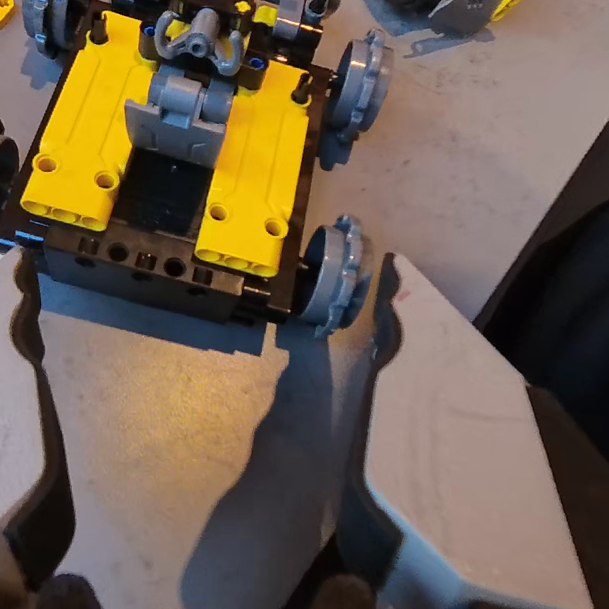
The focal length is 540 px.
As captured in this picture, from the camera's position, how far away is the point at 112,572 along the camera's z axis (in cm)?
14.2

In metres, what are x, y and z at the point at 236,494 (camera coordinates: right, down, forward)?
(-0.022, 0.057, 0.160)

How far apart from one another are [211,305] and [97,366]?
0.041 m

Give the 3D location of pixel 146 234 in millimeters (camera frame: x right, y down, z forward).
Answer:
(-47, -20, 146)

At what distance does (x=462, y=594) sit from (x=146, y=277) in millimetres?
109

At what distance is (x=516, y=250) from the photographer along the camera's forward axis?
0.751 ft

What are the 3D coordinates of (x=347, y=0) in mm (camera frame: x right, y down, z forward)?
(16, -139, 251)

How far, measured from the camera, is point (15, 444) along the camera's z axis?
71 millimetres

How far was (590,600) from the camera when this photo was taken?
0.067 m

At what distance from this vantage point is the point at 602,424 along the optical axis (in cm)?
23.1

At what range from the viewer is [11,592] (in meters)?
0.063

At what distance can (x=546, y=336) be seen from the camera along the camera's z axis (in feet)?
0.868

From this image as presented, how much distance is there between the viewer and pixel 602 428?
23.0cm

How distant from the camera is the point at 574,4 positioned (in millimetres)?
298
